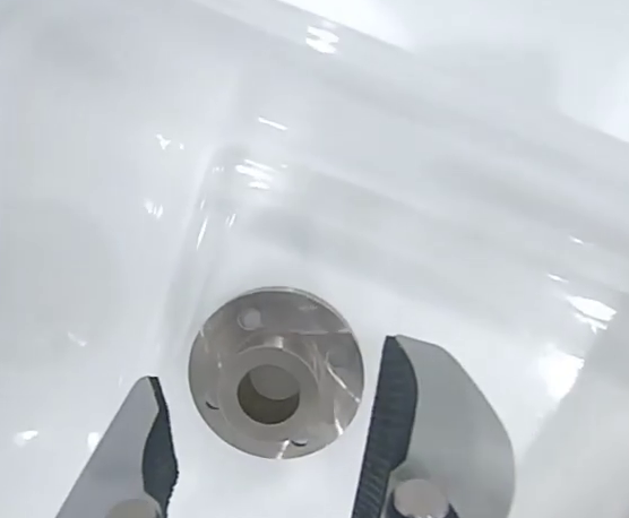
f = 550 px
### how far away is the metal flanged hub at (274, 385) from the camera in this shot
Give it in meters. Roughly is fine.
About 0.16 meters from the camera.

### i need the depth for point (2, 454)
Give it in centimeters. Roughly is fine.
19 centimeters.

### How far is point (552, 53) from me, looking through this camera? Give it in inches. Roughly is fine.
Maybe 6 inches.

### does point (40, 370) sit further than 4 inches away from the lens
Yes.

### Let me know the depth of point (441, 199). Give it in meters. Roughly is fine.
Point (441, 199) sits about 0.17 meters away.

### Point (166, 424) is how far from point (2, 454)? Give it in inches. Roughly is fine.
Roughly 5 inches.

